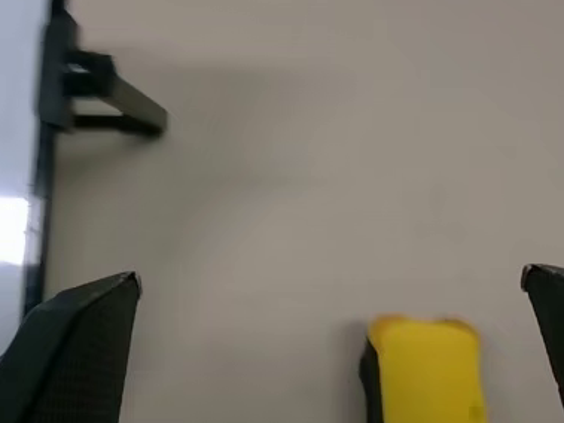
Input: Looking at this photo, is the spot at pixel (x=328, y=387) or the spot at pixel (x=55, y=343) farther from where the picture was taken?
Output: spot at pixel (x=328, y=387)
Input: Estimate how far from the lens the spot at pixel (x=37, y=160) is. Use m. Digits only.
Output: 0.186
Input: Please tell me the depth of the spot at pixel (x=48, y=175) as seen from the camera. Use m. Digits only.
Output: 0.188
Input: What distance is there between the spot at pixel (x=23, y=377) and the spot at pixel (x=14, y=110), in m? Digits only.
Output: 0.146
